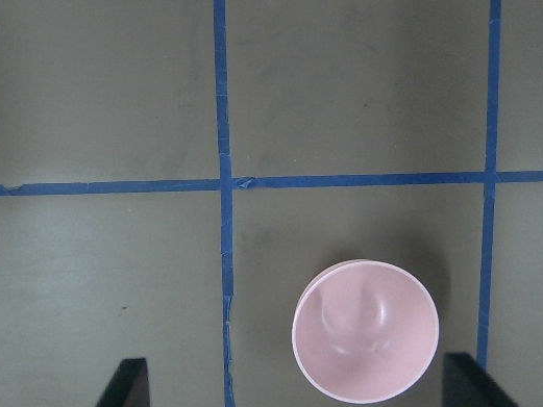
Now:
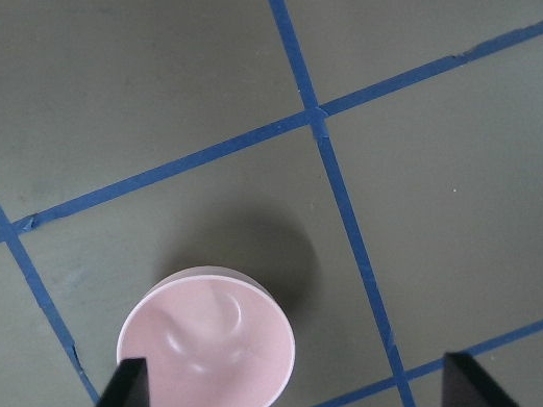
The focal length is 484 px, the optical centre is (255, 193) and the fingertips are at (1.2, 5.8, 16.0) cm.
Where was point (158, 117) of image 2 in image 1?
[377, 137]
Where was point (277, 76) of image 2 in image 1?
[474, 139]
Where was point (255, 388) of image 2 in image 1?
[382, 380]
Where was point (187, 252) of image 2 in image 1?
[352, 251]
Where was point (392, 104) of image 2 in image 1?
out of view
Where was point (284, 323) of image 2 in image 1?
[432, 331]
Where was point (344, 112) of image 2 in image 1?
[513, 184]
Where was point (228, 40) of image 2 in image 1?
[449, 100]
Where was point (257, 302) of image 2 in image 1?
[411, 307]
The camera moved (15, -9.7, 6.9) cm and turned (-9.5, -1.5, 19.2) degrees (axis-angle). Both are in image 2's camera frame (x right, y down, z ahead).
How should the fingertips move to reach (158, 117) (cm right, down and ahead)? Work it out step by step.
Same point in image 1: (377, 137)
Lens distortion: small
Corrected for the turn = (377, 137) rotated by (9.5, 1.5, -19.2) degrees = (355, 12)
Shift in x = 355 - 158 = 197 px
Pixels from centre = 355 - 255 = 100 px
Depth = (focal length * move right - pixels from centre * move ahead) / shift = (484 * 15 - 100 * 6.9) / 197 = (7260 - 690) / 197 = 6570 / 197 = 33.4 cm
Right of the camera = (x - centre x) * depth / focal length = (158 - 255) * 33.4 / 484 = -6.7 cm
Down from the camera = (y - centre y) * depth / focal length = (117 - 193) * 33.4 / 484 = -5.2 cm
Offset = (right, down, depth) - fingertips = (-6.7, -5.2, 33.4) - (1.2, 5.8, 16.0) = (-7.9, -11.0, 17.4) cm
Between the fingers? no
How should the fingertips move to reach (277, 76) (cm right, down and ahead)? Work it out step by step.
Same point in image 1: (474, 139)
Lens distortion: small
Corrected for the turn = (474, 139) rotated by (9.5, 1.5, -19.2) degrees = (454, -21)
Shift in x = 454 - 277 = 177 px
Pixels from centre = 454 - 255 = 199 px
Depth = (focal length * move right - pixels from centre * move ahead) / shift = (484 * 15 - 199 * 6.9) / 177 = (7260 - 1373.1) / 177 = 5886.9 / 177 = 33.3 cm
Right of the camera = (x - centre x) * depth / focal length = (277 - 255) * 33.3 / 484 = 1.5 cm
Down from the camera = (y - centre y) * depth / focal length = (76 - 193) * 33.3 / 484 = -8.0 cm
Offset = (right, down, depth) - fingertips = (1.5, -8.0, 33.3) - (1.2, 5.8, 16.0) = (0.3, -13.8, 17.3) cm
Between the fingers? no
